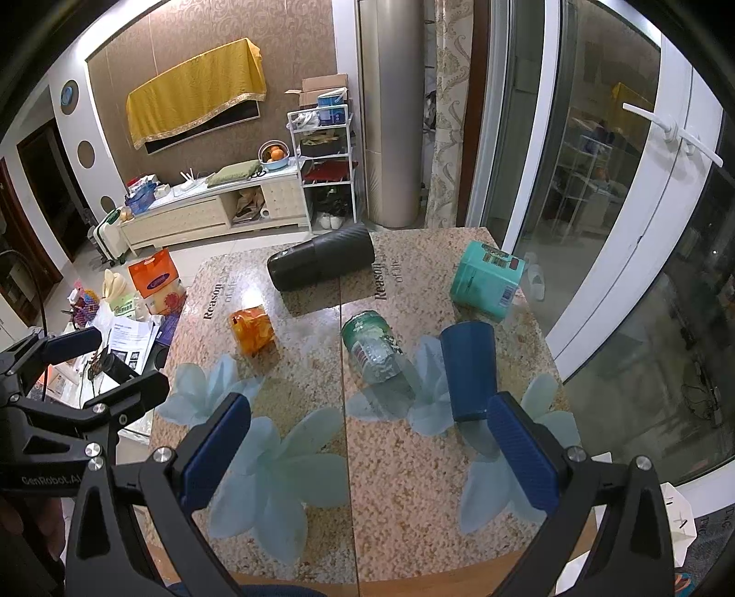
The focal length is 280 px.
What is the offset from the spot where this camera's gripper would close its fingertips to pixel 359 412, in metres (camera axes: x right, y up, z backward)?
(-0.015, -0.090, -0.217)

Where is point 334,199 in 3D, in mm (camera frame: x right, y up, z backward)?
(-234, 730, -1698)

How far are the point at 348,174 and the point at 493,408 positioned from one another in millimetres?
1673

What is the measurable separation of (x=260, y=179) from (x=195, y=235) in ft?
2.443

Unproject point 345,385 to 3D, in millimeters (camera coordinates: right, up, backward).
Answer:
(-34, -96, -370)

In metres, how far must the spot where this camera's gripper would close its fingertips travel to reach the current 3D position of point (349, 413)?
0.237

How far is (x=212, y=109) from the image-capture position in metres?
1.289

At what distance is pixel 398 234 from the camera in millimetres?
562

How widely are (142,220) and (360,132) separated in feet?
5.832

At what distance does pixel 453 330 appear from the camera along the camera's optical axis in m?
0.339

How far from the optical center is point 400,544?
239 mm

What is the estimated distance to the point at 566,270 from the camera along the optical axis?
1.452 metres

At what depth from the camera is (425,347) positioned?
40.1cm

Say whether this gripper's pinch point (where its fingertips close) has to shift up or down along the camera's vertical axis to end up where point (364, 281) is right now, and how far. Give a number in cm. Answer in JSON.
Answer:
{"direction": "up", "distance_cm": 9.1}

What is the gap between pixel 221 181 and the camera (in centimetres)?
152.1

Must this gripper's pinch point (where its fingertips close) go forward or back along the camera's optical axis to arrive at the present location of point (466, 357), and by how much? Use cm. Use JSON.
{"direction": "forward", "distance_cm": 18.9}

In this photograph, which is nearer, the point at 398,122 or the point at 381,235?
the point at 381,235

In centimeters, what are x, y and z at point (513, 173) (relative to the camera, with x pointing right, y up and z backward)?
(80.9, 79.2, -130.3)

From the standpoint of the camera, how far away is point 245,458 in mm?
307

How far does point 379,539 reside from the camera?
244mm

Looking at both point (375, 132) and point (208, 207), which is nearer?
point (375, 132)

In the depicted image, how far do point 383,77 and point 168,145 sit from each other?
5.383 feet

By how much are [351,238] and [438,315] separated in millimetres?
187

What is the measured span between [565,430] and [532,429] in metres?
0.334

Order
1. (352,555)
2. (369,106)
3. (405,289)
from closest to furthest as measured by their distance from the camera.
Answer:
(352,555), (405,289), (369,106)

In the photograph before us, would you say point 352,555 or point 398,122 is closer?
point 352,555

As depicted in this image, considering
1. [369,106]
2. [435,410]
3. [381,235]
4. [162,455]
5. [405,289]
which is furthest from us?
[369,106]
